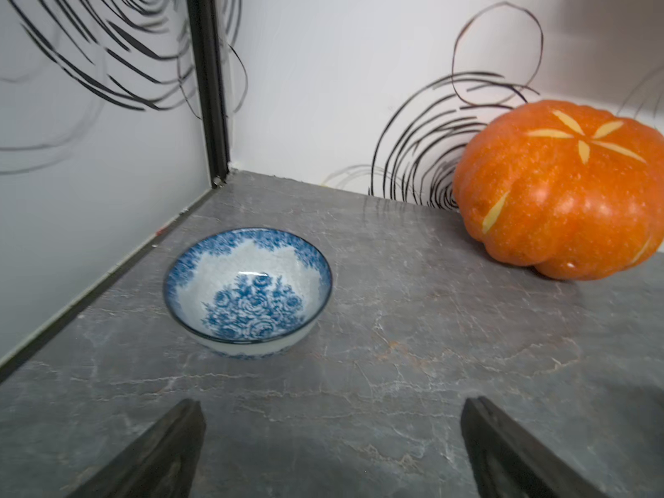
From the viewpoint of this photo, the blue-patterned bowl located at column 247, row 288 is 9.9 inches away.
The point at column 372, row 395 appears at a camera distance of 8.1 inches.
The point at column 69, row 21 has a depth from the camera of 9.8 inches.
The z-distance from the camera to the point at column 481, row 319 is 11.1 inches.
